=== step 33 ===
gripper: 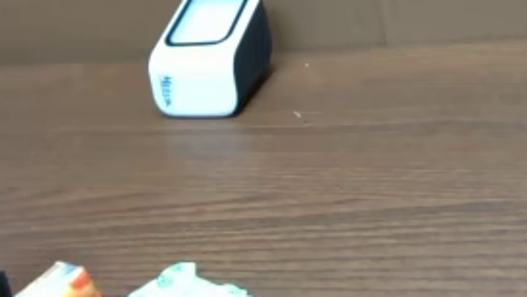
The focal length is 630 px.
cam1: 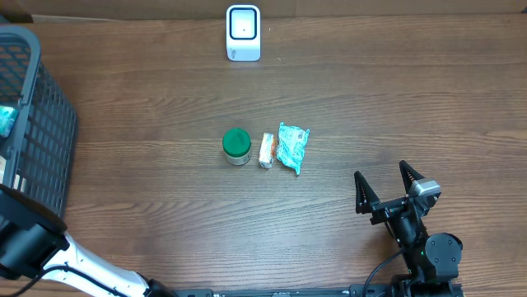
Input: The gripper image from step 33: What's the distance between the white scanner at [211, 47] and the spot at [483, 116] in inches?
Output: 10 inches.
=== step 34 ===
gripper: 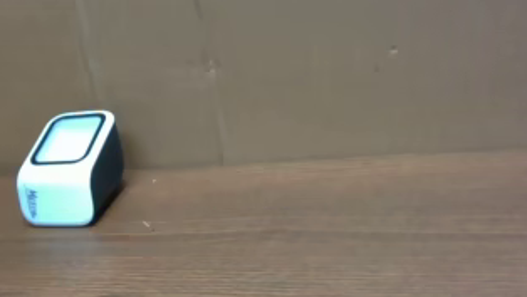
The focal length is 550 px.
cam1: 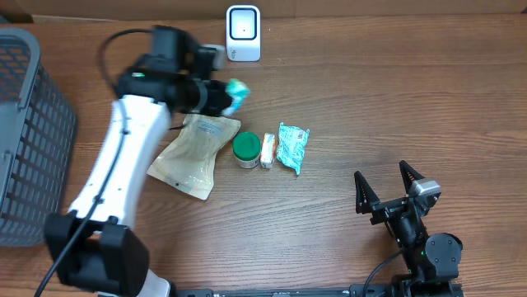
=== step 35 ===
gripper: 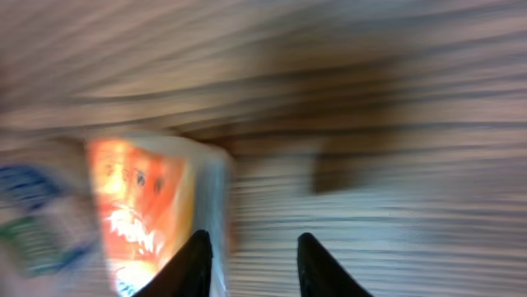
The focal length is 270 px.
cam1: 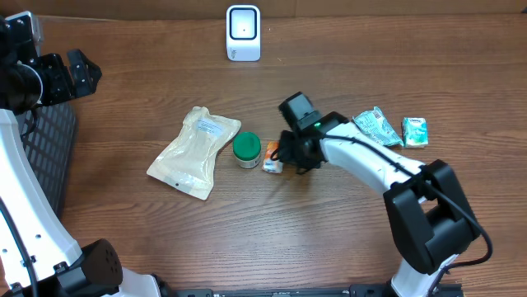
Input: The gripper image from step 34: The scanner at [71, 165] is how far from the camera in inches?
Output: 21 inches.
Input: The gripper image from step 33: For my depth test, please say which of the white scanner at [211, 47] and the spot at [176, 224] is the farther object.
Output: The white scanner at [211, 47].
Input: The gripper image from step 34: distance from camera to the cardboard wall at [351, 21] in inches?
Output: 23 inches.
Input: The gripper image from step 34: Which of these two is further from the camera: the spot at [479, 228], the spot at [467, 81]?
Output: The spot at [467, 81].
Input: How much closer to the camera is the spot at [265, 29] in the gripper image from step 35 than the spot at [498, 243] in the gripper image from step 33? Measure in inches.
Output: 10 inches.
